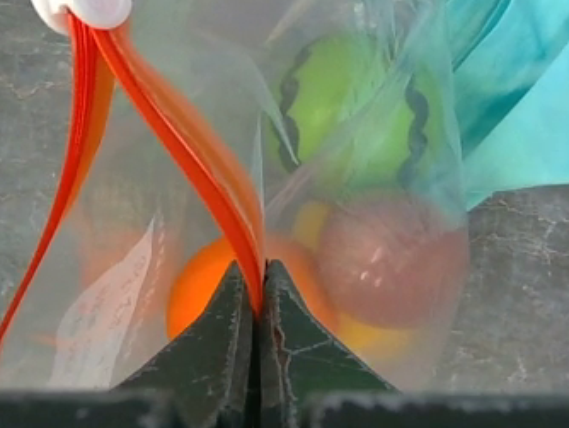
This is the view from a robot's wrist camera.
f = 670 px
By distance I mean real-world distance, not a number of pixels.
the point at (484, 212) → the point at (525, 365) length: 8.8 cm.
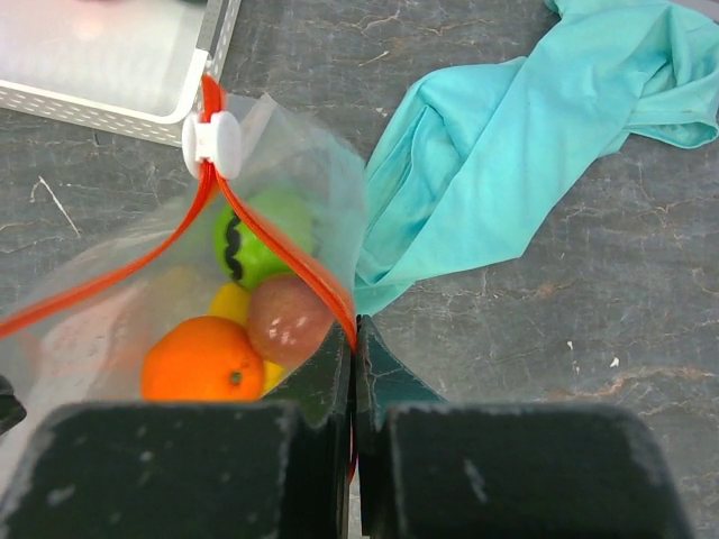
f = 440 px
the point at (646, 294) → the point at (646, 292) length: 0.2 cm.
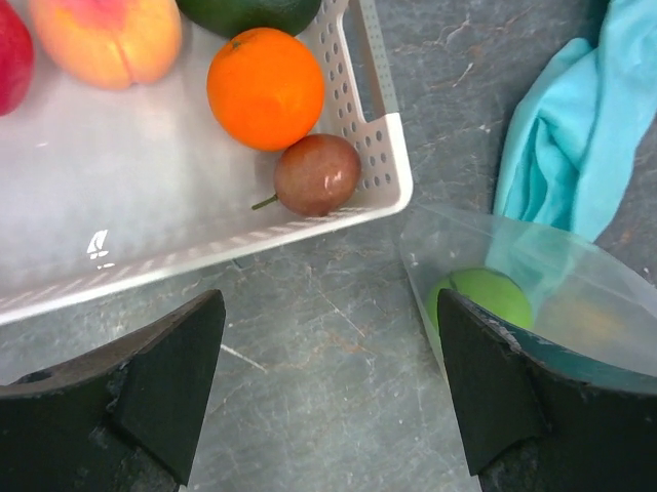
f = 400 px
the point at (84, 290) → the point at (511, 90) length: 40.8 cm.
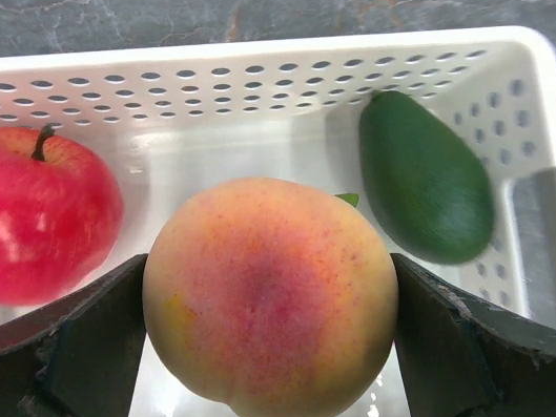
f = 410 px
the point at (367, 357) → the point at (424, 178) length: 11.4 cm.
